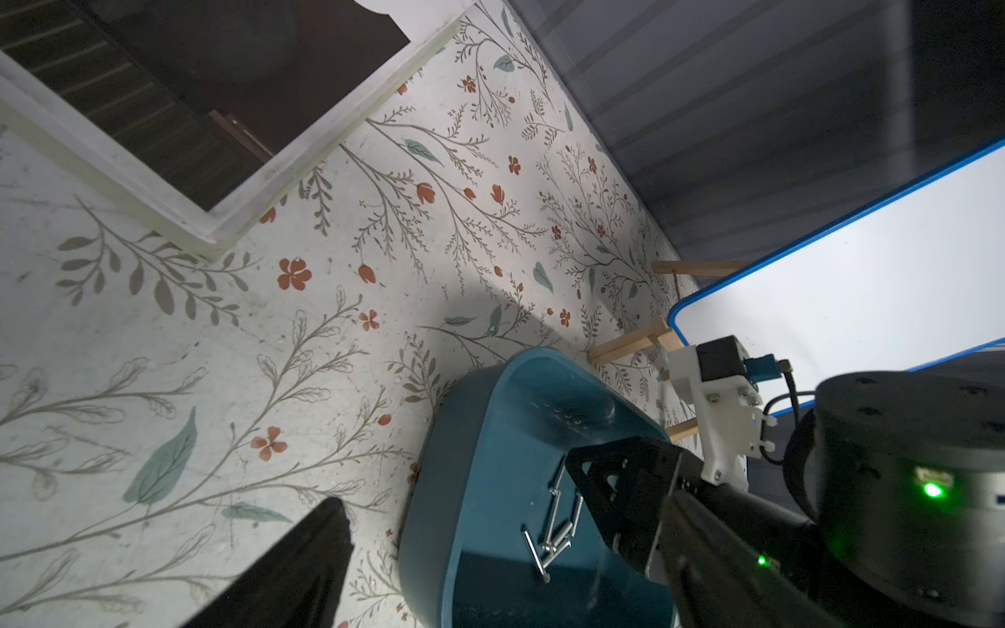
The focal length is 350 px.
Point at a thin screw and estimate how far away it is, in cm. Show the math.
Pixel: (539, 565)
Opposite edges: (522, 529), (548, 582)
Size in pixels = √((548 - 522)² + (582 - 529)²) = 59 px
Real size ≈ 4.2 cm
Depth = focal length × real size / size in pixels = 350 × 4.2 / 59 = 24.9 cm
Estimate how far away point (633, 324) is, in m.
0.428
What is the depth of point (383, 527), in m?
0.194
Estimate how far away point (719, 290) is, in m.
0.284
